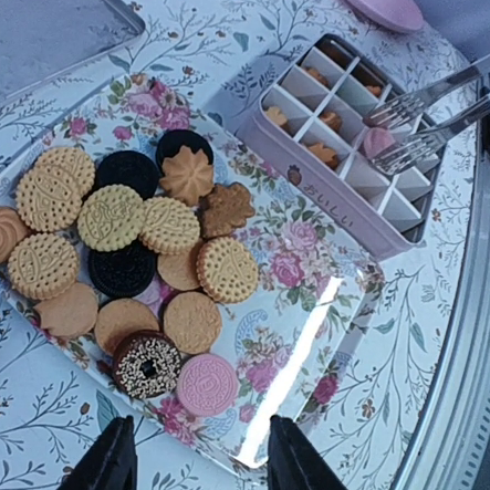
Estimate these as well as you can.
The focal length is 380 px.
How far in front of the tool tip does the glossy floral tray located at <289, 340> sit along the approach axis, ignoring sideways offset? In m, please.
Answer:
around 0.157 m
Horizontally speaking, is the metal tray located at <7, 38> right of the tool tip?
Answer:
nope
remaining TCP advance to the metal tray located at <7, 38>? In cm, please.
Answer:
around 29.0 cm
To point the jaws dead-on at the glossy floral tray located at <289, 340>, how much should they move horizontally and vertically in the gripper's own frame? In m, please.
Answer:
right 0.066 m / down 0.099 m
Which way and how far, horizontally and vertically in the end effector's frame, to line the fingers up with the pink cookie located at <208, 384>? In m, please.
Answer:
right 0.004 m / down 0.104 m
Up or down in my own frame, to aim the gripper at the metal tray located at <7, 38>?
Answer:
up
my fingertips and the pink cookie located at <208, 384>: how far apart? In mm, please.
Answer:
around 157 mm
